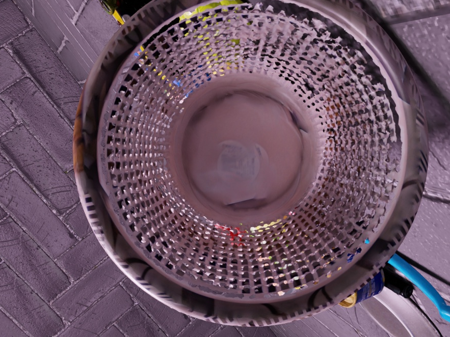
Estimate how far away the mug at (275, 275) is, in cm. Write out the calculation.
Edge pixels: (271, 255), (278, 296)
Actual size ≈ 8.7 cm
Size in pixels = sqrt((278 - 271)^2 + (296 - 255)^2) = 42 px
Focal length ≈ 470 px
Distance from the camera = focal length * actual size / size in pixels = 470 * 8.7 / 42 = 97.4 cm
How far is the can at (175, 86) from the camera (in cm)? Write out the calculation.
Edge pixels: (132, 69), (219, 69)
Actual size ≈ 12.2 cm
Size in pixels = 219 - 132 = 87 px
Distance from the camera = focal length * actual size / size in pixels = 470 * 12.2 / 87 = 65.9 cm
